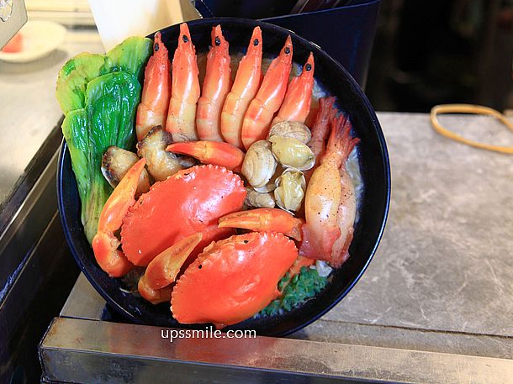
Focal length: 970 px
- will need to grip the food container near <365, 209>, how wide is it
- Roughly 220 mm
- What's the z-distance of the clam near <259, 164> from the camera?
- Roughly 629 mm
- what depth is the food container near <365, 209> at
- Roughly 671 mm
